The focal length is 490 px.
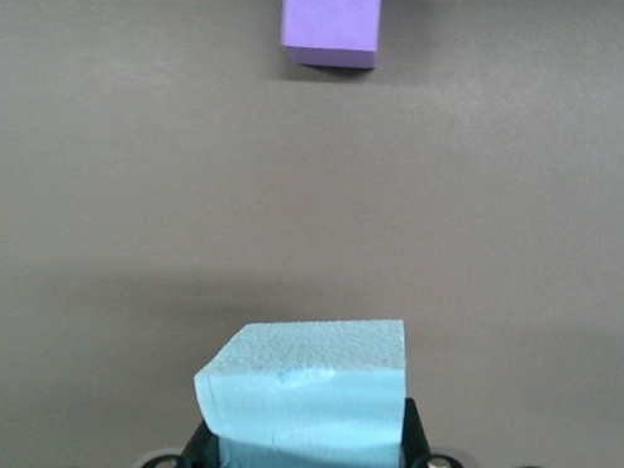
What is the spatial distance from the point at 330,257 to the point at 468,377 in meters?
0.155

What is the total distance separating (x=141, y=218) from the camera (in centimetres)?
42.0

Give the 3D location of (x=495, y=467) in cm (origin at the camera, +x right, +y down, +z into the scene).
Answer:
(16.0, 20.4, 40.9)

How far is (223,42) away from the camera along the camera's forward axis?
0.392 metres

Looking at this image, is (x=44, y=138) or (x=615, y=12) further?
(x=44, y=138)

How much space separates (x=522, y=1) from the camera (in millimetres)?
360

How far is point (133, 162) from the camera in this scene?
414 mm

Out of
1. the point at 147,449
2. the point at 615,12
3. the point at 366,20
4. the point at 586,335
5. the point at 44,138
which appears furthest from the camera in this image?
the point at 147,449

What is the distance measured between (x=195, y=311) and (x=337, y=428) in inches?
11.90

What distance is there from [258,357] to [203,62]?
0.302 meters

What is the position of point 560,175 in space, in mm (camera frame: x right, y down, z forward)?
(192, -46, 372)

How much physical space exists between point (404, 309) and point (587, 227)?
6.24 inches

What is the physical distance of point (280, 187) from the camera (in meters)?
0.401

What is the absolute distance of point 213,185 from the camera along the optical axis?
408mm

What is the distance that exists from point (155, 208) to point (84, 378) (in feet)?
0.571

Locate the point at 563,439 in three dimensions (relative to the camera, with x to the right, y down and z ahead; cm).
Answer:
(21.5, 17.6, 39.8)

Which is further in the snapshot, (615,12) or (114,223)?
(114,223)

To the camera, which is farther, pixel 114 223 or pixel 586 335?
pixel 114 223

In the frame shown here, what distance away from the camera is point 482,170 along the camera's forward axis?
0.379m

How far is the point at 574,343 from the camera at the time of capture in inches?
15.21

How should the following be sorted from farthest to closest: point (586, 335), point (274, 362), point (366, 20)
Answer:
point (586, 335) → point (366, 20) → point (274, 362)

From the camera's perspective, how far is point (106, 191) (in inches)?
16.56

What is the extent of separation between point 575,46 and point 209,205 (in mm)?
308
